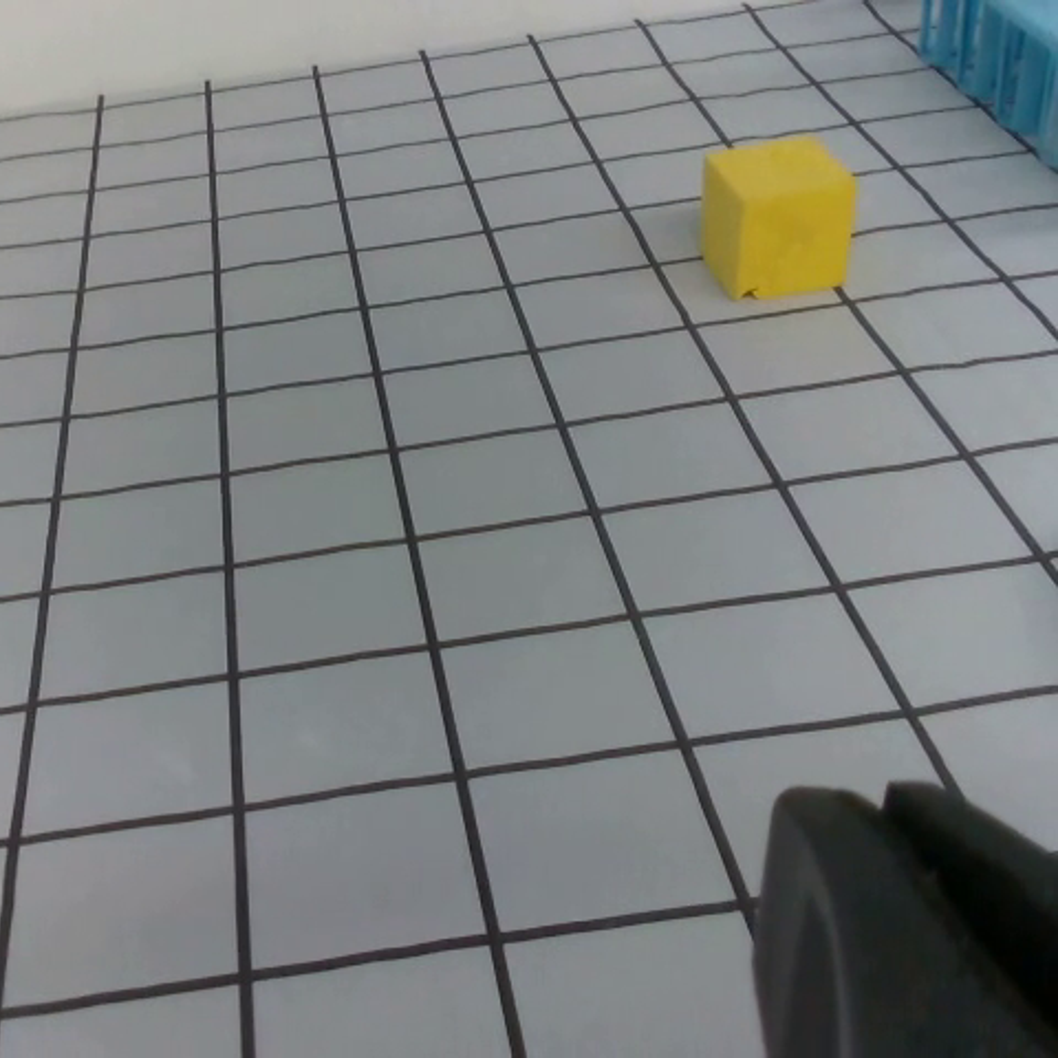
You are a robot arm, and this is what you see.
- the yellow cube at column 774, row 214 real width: 1.9in
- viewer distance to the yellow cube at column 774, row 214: 16.6in
